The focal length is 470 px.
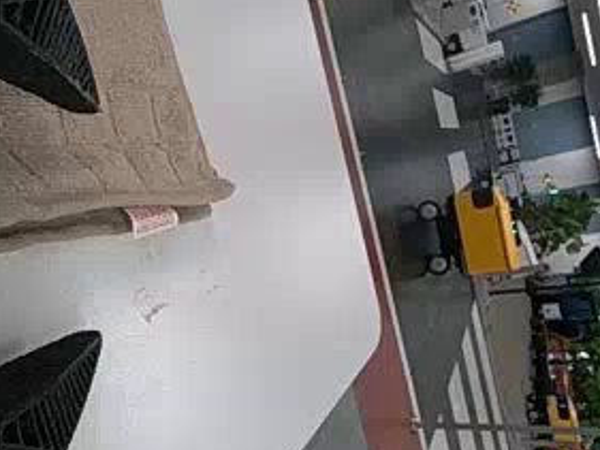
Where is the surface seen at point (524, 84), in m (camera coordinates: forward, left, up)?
(12.982, -6.185, 3.905)

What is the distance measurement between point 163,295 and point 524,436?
8.166 meters

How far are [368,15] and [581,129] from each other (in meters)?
11.131

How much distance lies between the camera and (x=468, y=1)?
7561 mm

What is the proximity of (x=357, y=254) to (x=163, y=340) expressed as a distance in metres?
0.286

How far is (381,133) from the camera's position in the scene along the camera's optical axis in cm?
395.0

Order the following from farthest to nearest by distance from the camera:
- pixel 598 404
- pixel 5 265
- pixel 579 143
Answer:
pixel 579 143 → pixel 598 404 → pixel 5 265

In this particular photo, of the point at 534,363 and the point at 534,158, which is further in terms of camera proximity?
the point at 534,158

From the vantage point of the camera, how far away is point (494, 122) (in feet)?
44.464

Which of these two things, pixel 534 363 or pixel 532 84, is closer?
pixel 534 363

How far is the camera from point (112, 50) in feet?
0.804

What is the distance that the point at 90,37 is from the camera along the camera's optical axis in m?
0.234

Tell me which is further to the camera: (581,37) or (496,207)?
(581,37)

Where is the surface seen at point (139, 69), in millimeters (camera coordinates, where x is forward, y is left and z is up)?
(260, 92, 89)

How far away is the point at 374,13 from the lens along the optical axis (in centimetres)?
445.4

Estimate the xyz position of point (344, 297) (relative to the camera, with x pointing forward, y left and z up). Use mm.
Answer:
(453, -43, -70)

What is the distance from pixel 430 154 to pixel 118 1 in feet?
18.225

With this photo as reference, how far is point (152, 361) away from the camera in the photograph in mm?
236

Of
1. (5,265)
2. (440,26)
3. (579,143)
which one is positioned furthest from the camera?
(579,143)

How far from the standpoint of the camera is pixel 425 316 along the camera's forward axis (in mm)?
4057

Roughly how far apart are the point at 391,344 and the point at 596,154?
12.451m

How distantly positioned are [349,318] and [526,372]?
998.4 cm

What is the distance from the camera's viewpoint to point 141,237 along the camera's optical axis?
0.243 metres
